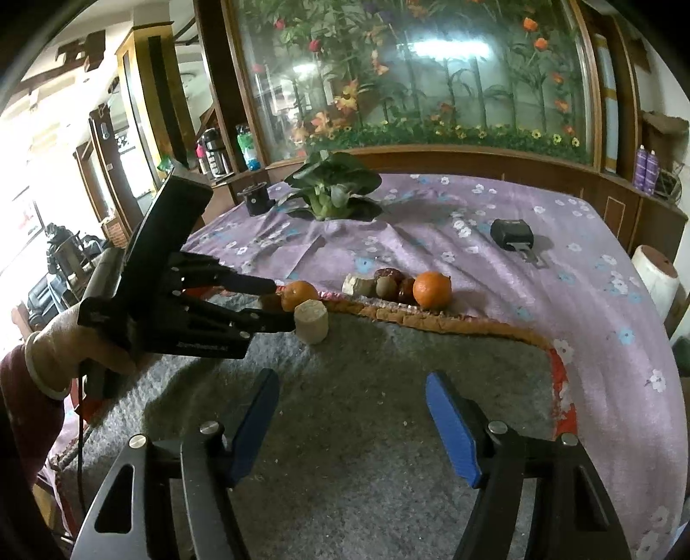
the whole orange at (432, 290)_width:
0.034 m
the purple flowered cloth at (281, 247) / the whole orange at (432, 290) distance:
0.251 m
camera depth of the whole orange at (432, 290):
0.214 m
